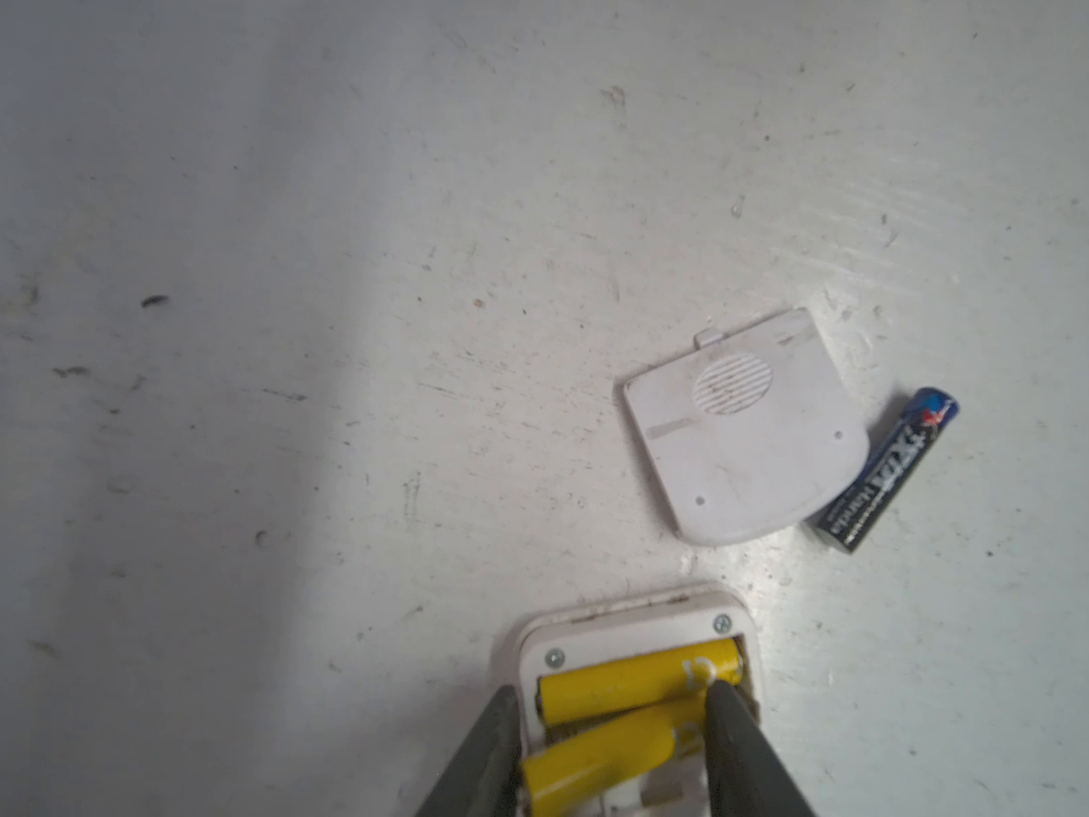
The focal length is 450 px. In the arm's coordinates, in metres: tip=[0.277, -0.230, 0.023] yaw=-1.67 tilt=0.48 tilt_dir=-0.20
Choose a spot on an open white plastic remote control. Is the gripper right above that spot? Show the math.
Open white plastic remote control: at (635, 630)
Where the gripper would land: (595, 707)
Offset right in the picture ≈ 0.009 m
Offset up in the picture ≈ 0.015 m
Picture right, in the arm's axes = (cos(yaw), sin(yaw)) = (cos(-1.67), sin(-1.67)) = (-0.099, -0.995)
Picture up, in the arm's axes = (-sin(yaw), cos(yaw)) = (0.995, -0.099)
Move = offset right × picture right + offset up × picture up = 0.009 × (-0.099, -0.995) + 0.015 × (0.995, -0.099) = (0.014, -0.010) m
Target = tip + move = (0.277, -0.230) + (0.014, -0.010) = (0.291, -0.240) m
Distance to move = √(0.014² + (-0.010)²) = 0.017 m
Lined up (within 0.02 m)? 0.017 < 0.02, so yes
